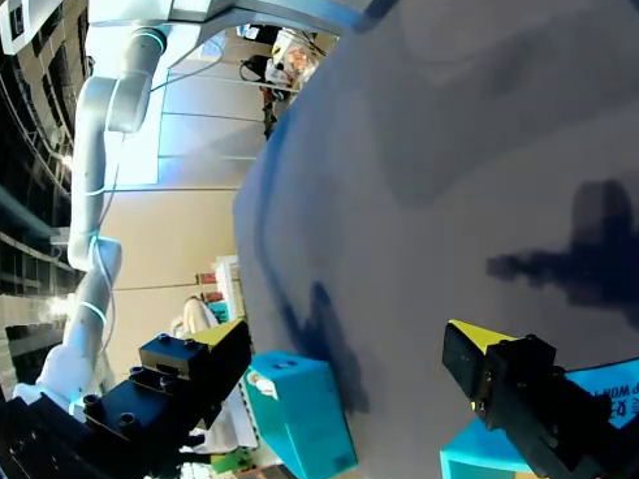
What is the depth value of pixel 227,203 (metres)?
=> Around 2.382 metres.
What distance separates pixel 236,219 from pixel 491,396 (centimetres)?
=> Around 121.2 centimetres.
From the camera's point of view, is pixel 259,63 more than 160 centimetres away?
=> Yep
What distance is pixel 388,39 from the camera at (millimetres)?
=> It's 352 millimetres away.
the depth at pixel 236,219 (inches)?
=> Looks like 46.8 inches.
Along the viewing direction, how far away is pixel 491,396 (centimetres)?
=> 6.2 centimetres from the camera.
